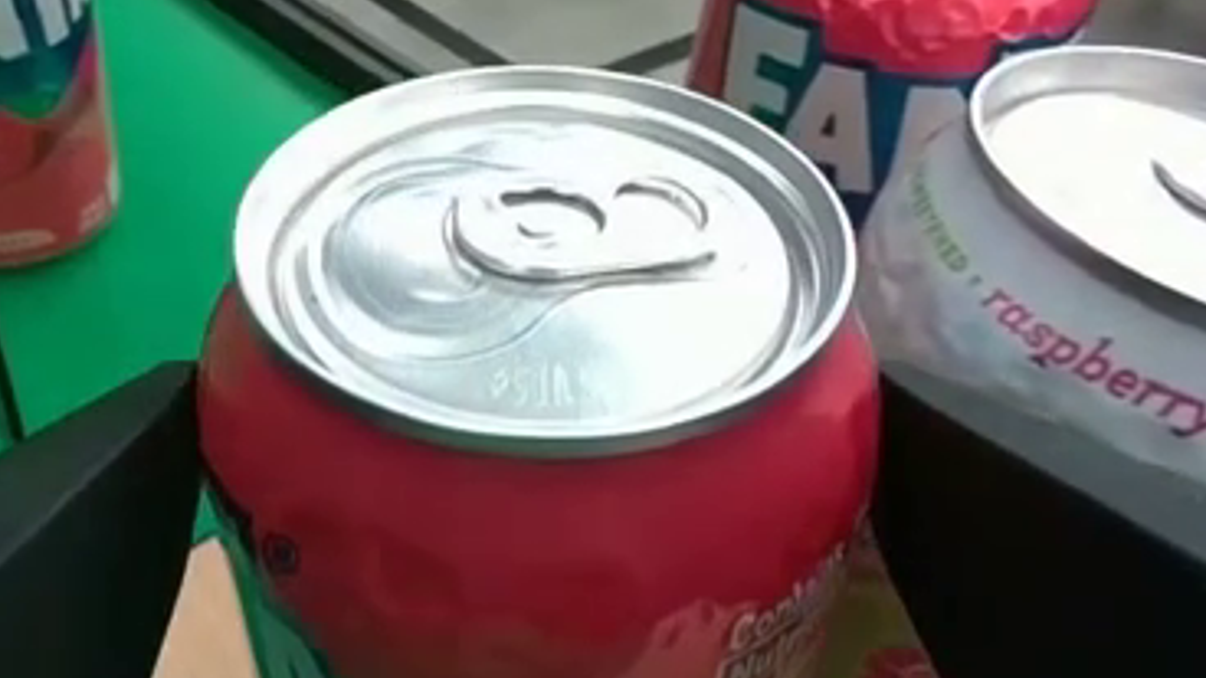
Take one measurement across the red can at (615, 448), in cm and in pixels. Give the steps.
Physical size ≈ 5.8 cm
Opposite edges: (201, 448), (876, 448)
Size in the image = 876 - 201 = 675 px
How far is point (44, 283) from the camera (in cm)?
32.9
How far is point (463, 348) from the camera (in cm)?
8.4
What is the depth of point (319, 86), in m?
0.431
